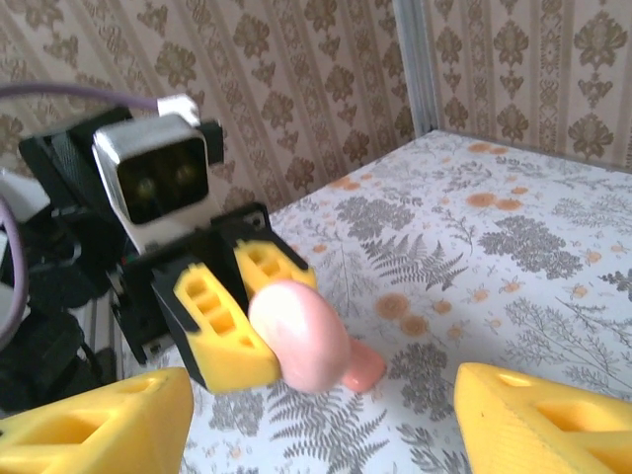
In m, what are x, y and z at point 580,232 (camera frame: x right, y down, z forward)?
(0.314, -0.005, 0.458)

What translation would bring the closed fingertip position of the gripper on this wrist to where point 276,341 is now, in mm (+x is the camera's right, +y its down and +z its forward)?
(-18, 6, 60)

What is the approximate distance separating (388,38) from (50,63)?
0.605 m

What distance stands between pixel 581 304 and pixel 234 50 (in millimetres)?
637

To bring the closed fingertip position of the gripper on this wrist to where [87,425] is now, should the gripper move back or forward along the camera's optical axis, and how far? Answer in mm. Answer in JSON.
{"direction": "back", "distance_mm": 21}

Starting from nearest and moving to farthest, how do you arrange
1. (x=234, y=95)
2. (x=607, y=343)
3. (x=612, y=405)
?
1. (x=612, y=405)
2. (x=607, y=343)
3. (x=234, y=95)

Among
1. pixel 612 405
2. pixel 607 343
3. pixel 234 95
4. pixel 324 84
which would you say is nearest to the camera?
pixel 612 405

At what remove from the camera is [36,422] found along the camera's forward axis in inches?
2.60

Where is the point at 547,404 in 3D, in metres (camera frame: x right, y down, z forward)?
(0.042, 0.031, 0.071)

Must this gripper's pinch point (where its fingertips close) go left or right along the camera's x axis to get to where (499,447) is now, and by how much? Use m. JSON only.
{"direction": "right", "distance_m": 0.033}

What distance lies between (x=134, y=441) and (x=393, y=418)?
0.317 m

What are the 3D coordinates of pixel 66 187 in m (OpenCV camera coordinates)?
(-0.159, -0.031, 0.240)

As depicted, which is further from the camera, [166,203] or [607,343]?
[607,343]

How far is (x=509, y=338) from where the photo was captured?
1.221ft

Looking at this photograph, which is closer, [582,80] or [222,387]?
[222,387]

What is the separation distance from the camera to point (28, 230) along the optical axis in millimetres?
276

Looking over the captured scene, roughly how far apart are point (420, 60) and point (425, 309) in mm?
599

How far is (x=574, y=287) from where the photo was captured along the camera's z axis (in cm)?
39.7

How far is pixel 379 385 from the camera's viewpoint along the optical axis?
0.372m

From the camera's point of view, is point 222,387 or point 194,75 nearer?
point 222,387

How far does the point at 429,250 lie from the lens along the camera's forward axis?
1.691ft

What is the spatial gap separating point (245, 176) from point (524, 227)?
505 mm

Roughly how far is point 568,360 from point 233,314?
0.316m

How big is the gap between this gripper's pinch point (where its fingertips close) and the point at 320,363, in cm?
5.1

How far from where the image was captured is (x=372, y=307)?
0.460 metres

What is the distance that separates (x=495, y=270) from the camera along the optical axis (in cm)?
45.0

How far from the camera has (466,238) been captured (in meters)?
0.512
